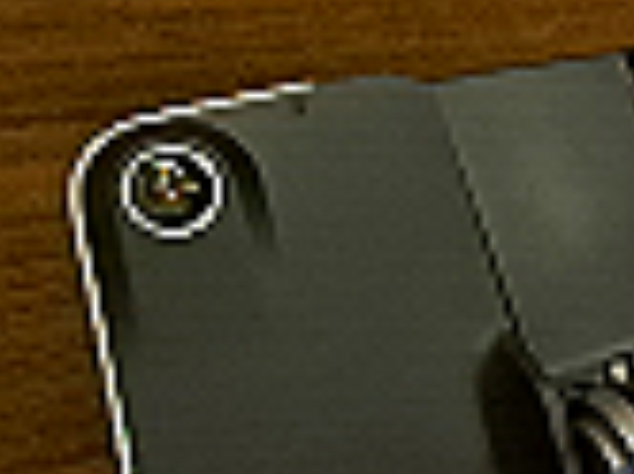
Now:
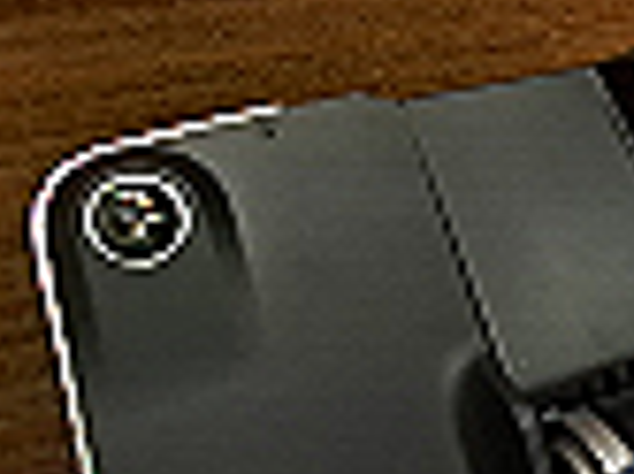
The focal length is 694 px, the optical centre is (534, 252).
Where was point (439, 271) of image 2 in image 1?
[464, 248]
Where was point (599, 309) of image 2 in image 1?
[621, 292]
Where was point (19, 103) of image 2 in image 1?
[48, 75]
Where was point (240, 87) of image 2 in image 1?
[265, 65]
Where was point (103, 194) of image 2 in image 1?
[140, 164]
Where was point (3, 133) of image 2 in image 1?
[33, 105]
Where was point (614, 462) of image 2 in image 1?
out of view
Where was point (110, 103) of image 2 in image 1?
[138, 77]
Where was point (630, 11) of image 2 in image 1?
out of view
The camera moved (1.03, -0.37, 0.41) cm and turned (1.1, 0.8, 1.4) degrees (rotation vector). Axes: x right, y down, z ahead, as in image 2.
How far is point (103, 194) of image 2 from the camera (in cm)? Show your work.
Same point in image 1: (140, 164)
Lens distortion: small
Corrected for the turn = (140, 164) rotated by (-1.1, -0.8, -1.4) degrees = (126, 187)
Disparity in x = 126 - 103 = 23 px
Pixels from centre = 126 - 534 = -408 px
Depth = (focal length × move right - pixels from centre × move ahead) / disparity = (694 × 1.03 - (-408) × 0.41) / 23 = (714.82 - (-167.28)) / 23 = 882.1 / 23 = 38.4 cm
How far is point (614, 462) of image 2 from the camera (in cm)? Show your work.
Same point in image 1: out of view, so can't triangulate
Estimated depth ≈ 35.2 cm
